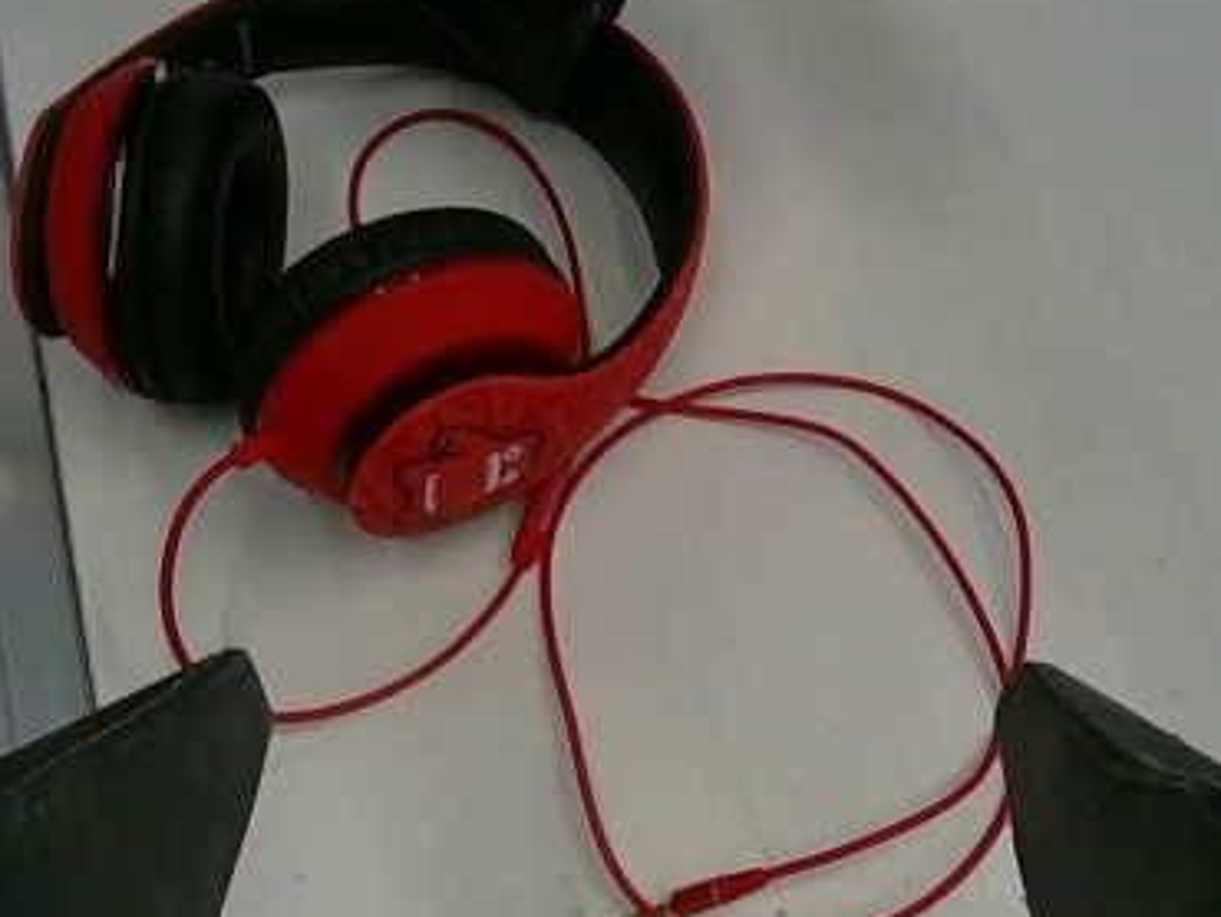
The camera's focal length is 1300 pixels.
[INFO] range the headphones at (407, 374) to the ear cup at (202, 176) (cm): 7.6
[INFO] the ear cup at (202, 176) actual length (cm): 8.3
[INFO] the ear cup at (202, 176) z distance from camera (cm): 31.4
